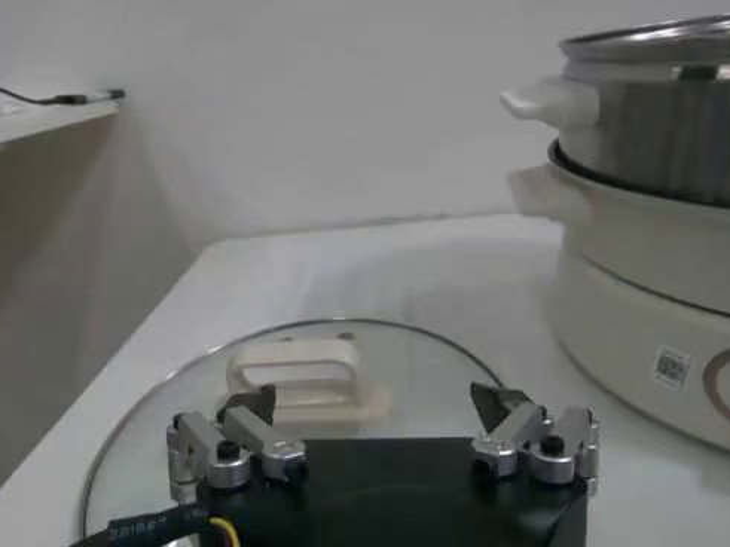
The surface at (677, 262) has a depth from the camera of 0.26 metres.
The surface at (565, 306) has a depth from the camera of 0.36 metres.
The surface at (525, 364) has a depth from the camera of 0.38 metres.
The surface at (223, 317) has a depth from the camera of 0.50 metres.
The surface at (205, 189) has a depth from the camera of 0.69 metres.
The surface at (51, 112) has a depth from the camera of 0.53 metres.
